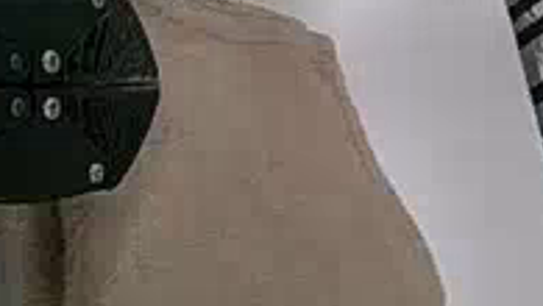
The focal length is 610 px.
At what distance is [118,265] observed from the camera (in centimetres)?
23.8

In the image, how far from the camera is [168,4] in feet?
1.009

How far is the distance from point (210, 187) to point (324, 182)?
0.236ft

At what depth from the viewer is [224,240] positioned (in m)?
0.270

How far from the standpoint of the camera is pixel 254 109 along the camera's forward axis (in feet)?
1.035

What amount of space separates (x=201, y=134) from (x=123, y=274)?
7.4cm

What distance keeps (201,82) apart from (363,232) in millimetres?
116

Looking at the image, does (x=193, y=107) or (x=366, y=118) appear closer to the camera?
(x=193, y=107)

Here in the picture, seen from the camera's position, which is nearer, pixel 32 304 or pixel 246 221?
pixel 32 304

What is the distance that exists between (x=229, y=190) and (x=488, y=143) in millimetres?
284

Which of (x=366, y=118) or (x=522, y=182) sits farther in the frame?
(x=522, y=182)

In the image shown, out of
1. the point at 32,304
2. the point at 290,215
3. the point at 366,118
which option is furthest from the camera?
the point at 366,118

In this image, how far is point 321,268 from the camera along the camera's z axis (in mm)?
297

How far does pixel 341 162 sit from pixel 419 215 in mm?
79

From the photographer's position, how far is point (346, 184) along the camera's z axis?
33.4 centimetres

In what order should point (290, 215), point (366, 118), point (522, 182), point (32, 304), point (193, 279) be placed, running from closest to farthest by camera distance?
point (32, 304)
point (193, 279)
point (290, 215)
point (366, 118)
point (522, 182)

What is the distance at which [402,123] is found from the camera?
0.426 metres

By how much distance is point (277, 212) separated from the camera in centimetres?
29.5

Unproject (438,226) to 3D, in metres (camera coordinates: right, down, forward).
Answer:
(0.109, 0.048, 0.391)

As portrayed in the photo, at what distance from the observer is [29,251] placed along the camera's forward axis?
0.738 ft

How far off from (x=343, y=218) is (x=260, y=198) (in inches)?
2.12

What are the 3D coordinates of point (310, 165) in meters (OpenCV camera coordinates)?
(0.022, 0.006, 0.324)

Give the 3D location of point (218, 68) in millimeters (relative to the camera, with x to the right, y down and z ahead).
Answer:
(-26, -44, 312)
